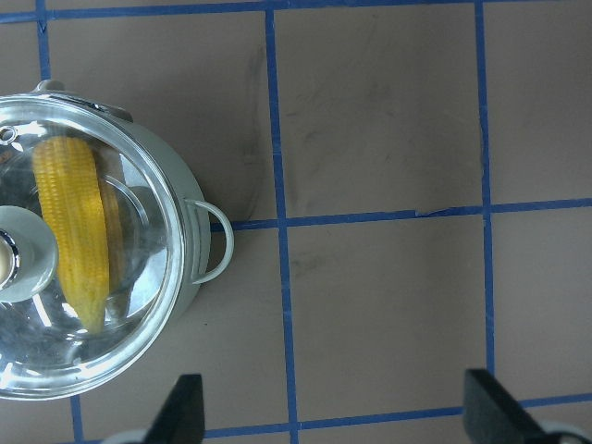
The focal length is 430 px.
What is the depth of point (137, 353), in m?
0.347
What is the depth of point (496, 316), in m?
0.505
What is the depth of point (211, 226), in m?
0.475
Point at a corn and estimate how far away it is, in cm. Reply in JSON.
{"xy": [65, 168], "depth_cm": 37.3}
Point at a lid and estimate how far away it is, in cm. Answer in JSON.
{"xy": [91, 235], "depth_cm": 38.3}
